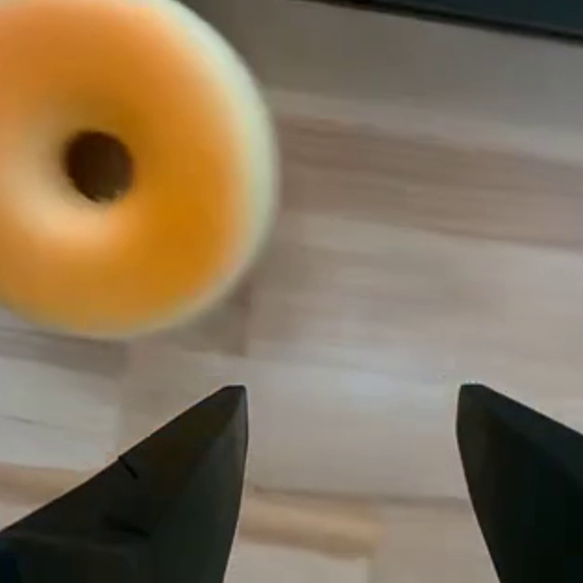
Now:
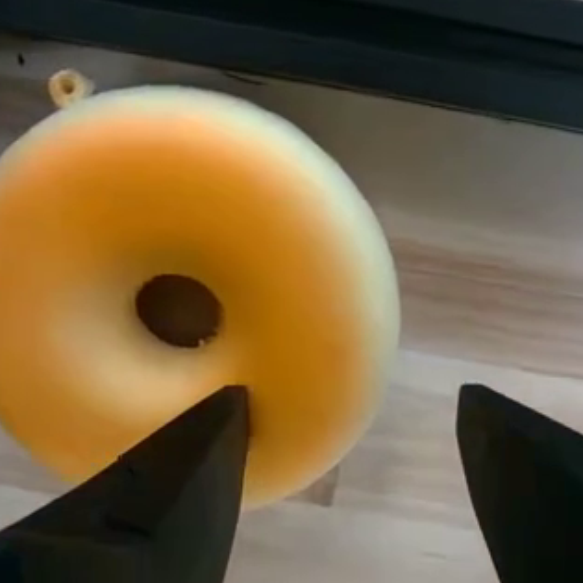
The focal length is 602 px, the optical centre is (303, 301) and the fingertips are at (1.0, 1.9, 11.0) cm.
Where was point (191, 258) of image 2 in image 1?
[108, 112]
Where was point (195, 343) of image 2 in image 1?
[113, 195]
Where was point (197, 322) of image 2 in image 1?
[116, 177]
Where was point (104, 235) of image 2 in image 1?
[36, 92]
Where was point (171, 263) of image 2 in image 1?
[92, 119]
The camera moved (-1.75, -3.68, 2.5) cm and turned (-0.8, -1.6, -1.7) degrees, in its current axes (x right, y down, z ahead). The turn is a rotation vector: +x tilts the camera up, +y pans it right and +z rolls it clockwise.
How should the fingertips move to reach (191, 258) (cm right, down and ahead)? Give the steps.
In image 1: (108, 112)
Lens distortion: small
Corrected for the turn = (108, 112) rotated by (0.8, 1.6, 1.7) degrees = (131, 99)
Parallax in y = 99 - 258 = -159 px
Pixels from centre = 99 - 301 = -202 px
Depth = (focal length × move down - pixels from centre × move ahead) / parallax = (602 × (-3.68) - (-202) × 2.5) / (-159) = (-2215.36 - (-505)) / (-159) = -1710.36 / (-159) = 10.8 cm
Right of the camera = (x - centre x) × depth / focal length = (191 - 303) × 10.8 / 602 = -2.0 cm
Down from the camera = (y - centre y) × depth / focal length = (258 - 301) × 10.8 / 602 = -0.8 cm
Offset = (right, down, depth) - fingertips = (-2.0, -0.8, 10.8) - (1.0, 1.9, 11.0) = (-3.0, -2.7, -0.2) cm
Between the fingers? no
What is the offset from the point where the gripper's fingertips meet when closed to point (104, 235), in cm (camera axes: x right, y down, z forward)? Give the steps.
In image 1: (36, 92)
Lens distortion: small
Corrected for the turn = (36, 92) rotated by (0.8, 1.6, 1.7) degrees = (61, 78)
Parallax in y = 78 - 235 = -157 px
Pixels from centre = 78 - 301 = -223 px
Depth = (focal length × move down - pixels from centre × move ahead) / parallax = (602 × (-3.68) - (-223) × 2.5) / (-157) = (-2215.36 - (-557.5)) / (-157) = -1657.86 / (-157) = 10.6 cm
Right of the camera = (x - centre x) × depth / focal length = (104 - 303) × 10.6 / 602 = -3.5 cm
Down from the camera = (y - centre y) × depth / focal length = (235 - 301) × 10.6 / 602 = -1.2 cm
Offset = (right, down, depth) - fingertips = (-3.5, -1.2, 10.6) - (1.0, 1.9, 11.0) = (-4.5, -3.1, -0.4) cm
Between the fingers? no
